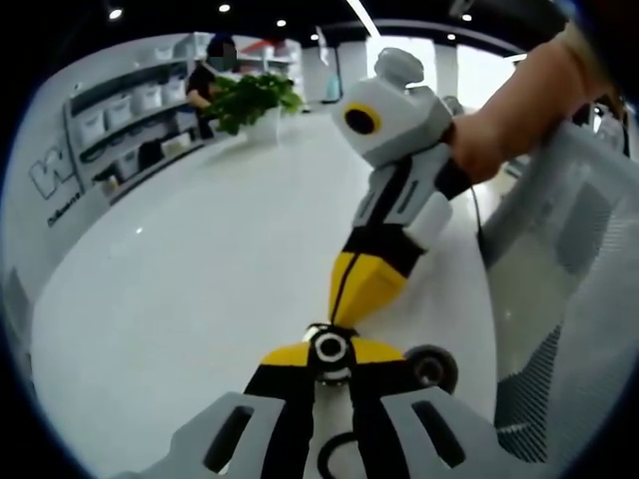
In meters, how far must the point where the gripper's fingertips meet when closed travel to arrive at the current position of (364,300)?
0.033

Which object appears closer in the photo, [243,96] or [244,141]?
[243,96]

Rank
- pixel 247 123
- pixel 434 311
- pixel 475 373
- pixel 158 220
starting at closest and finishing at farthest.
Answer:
pixel 475 373
pixel 434 311
pixel 158 220
pixel 247 123

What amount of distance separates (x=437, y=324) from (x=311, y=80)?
206.98 inches

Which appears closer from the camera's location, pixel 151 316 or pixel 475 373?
pixel 475 373

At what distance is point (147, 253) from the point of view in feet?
0.825

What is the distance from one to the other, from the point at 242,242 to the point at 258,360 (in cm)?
15.0

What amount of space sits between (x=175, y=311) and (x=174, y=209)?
0.296 m

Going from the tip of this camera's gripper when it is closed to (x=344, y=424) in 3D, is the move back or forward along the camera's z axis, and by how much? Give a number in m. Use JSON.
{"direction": "back", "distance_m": 0.019}

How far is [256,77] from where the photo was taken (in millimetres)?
527

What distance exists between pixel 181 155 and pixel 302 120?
1.626 meters

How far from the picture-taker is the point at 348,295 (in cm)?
12.3

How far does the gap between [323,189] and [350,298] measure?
24.3 centimetres

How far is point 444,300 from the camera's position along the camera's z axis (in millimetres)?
156

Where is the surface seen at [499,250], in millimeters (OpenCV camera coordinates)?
(201, 6, 188)

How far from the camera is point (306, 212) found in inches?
11.05

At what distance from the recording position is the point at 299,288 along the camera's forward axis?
0.605ft

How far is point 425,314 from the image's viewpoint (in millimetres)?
150

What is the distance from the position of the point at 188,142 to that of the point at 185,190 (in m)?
2.112

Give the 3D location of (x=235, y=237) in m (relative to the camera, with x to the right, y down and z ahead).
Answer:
(-0.118, -0.011, 0.255)

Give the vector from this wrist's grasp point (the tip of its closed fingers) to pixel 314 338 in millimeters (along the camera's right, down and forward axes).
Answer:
(-12, 1, 11)

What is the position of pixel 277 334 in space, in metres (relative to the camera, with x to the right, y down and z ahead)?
(-0.039, 0.069, 0.151)

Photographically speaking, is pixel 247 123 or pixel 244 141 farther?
pixel 244 141

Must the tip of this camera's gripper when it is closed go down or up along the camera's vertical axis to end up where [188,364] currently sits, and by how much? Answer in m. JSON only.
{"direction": "down", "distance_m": 0.040}

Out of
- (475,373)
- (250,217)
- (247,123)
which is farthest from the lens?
(247,123)

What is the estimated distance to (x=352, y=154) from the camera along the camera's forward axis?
18.21 inches

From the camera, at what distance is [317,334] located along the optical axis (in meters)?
0.128
